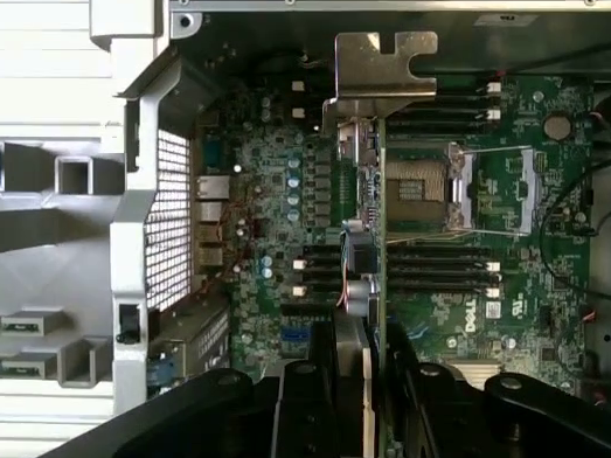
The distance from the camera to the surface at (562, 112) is 33.9 cm.
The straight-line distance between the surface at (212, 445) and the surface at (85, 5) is 40.7 cm.
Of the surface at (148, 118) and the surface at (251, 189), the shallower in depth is the surface at (148, 118).
